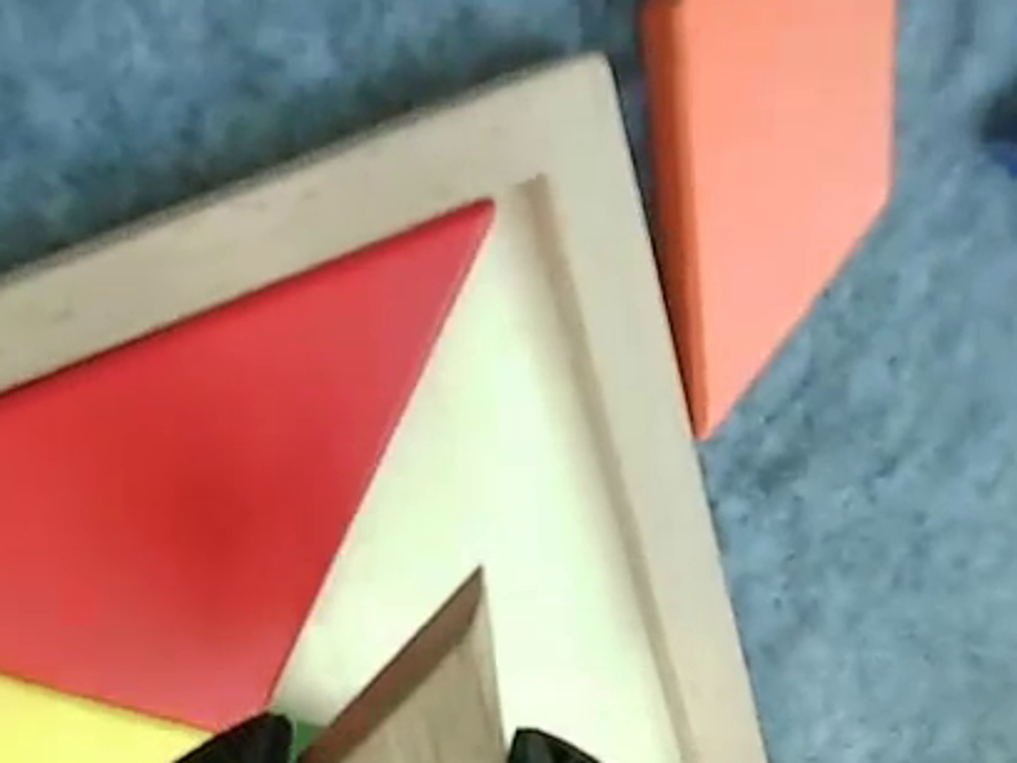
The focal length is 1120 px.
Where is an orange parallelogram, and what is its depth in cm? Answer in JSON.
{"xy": [773, 158], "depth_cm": 12.0}
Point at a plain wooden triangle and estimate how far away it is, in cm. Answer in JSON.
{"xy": [422, 759], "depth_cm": 11.0}
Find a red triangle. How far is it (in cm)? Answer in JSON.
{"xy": [130, 499], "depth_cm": 12.0}
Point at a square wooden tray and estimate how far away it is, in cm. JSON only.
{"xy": [636, 347], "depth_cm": 12.7}
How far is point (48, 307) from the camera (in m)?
0.111
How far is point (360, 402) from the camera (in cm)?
12.1
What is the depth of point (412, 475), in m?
0.134
